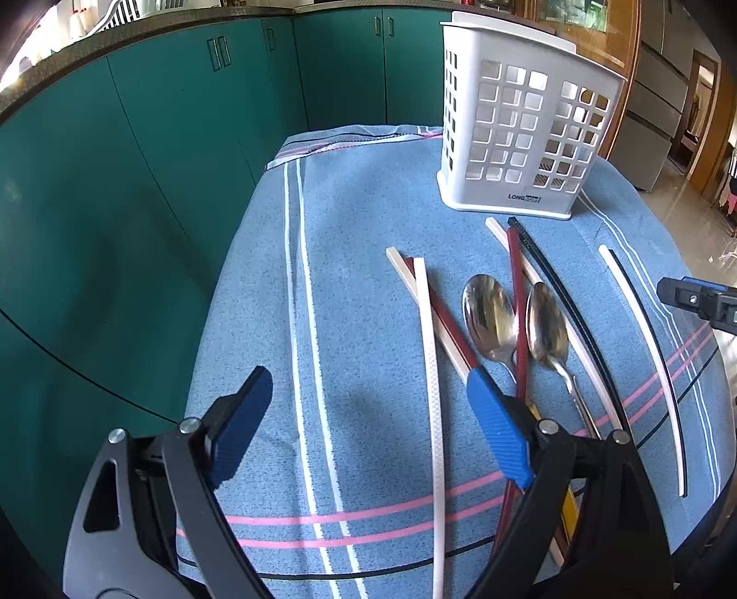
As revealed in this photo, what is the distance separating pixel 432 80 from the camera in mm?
1092

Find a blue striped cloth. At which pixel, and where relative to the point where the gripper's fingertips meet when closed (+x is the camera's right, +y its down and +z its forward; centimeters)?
(359, 286), offset (-0.5, -3.9, 5.8)

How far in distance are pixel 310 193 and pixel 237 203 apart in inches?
24.13

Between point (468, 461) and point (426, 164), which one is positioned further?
point (426, 164)

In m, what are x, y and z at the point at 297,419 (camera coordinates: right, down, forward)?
(-0.038, 0.068, 0.139)

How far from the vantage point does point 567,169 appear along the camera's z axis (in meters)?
0.180

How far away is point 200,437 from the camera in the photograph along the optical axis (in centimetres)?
6.5

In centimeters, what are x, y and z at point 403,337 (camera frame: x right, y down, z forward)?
(2.1, 2.6, 16.6)

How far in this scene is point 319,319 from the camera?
175 mm

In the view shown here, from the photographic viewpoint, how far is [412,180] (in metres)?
0.256

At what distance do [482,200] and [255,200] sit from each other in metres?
0.213

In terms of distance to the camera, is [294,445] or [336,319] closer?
[294,445]

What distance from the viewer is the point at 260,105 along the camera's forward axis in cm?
77.3

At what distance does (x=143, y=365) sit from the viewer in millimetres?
384

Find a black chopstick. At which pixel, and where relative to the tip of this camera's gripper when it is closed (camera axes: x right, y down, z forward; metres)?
(552,276), offset (0.141, -0.047, 0.053)

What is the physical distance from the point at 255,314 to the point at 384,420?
0.107 meters

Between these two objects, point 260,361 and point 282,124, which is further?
point 282,124

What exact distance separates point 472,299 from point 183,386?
614 mm

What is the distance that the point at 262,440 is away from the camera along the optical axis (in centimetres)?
13.1
